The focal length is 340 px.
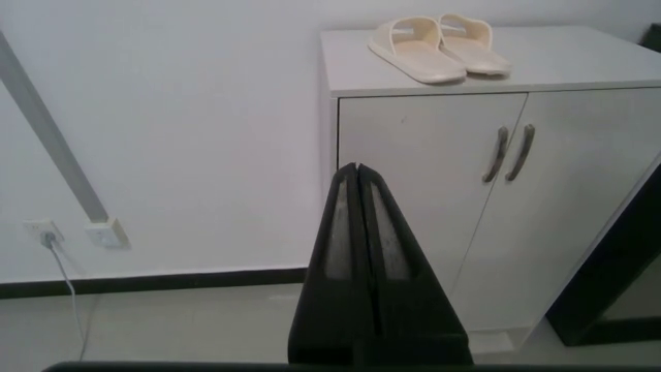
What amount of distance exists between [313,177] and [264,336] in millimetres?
434

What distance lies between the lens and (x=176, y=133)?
0.648m

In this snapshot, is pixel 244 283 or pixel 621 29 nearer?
pixel 621 29

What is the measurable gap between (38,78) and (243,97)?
34.3cm

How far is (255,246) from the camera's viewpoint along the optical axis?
2.800 feet

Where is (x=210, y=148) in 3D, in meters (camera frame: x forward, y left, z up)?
(0.673, 0.238, 0.087)

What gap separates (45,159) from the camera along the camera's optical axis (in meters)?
0.653

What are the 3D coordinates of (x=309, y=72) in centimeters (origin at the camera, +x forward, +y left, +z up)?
(59.9, 3.4, 21.3)

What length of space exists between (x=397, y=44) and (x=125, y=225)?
2.335 ft

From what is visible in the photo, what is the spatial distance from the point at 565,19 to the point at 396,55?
42.3cm

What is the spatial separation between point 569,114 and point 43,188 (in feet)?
3.112

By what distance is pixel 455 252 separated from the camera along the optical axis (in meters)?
0.563

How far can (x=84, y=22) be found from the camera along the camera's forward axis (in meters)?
0.522

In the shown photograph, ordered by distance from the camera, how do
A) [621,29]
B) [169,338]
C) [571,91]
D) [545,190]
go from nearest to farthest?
[571,91] < [545,190] < [621,29] < [169,338]

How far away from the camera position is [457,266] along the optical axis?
589 millimetres

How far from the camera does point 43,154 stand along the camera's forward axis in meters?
0.647

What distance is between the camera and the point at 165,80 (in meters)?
0.586

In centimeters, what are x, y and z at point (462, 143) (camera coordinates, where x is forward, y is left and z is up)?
(42.1, -17.0, 6.1)

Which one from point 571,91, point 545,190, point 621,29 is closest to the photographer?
point 571,91

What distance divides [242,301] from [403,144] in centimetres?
68.8

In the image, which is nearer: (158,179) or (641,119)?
(641,119)

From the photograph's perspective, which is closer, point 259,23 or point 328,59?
point 328,59

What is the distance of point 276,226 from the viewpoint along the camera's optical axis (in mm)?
816
